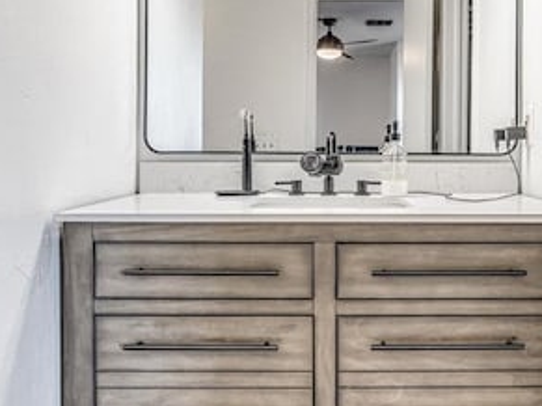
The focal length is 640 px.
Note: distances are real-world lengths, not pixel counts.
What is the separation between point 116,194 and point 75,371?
2.07 feet

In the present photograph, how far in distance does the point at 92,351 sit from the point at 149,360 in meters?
0.14

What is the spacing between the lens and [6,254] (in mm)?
1360

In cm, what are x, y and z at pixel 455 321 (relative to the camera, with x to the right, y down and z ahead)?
(44, 28, 151)

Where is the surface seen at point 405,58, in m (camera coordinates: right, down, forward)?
(0.47, -0.50, 2.17)

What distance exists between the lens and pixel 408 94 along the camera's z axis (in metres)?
2.18

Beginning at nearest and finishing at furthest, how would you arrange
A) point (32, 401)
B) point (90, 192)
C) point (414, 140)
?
point (32, 401)
point (90, 192)
point (414, 140)

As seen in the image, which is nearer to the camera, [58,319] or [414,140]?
[58,319]

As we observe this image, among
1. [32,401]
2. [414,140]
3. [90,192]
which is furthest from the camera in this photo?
[414,140]

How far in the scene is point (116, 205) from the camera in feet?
5.65

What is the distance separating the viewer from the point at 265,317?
5.08 ft

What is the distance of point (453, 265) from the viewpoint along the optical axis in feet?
4.92

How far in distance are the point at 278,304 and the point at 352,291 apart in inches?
7.0

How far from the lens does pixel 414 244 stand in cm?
151

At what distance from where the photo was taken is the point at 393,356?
1.53 metres

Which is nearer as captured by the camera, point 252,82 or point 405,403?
point 405,403

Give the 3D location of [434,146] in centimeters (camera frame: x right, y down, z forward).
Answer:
(57, -20, 218)

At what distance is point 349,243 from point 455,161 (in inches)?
32.3

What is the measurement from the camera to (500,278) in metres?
1.49

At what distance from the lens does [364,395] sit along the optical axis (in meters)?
1.54

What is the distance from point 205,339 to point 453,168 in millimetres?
1074

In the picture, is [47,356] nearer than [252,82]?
Yes

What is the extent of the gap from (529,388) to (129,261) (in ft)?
3.23
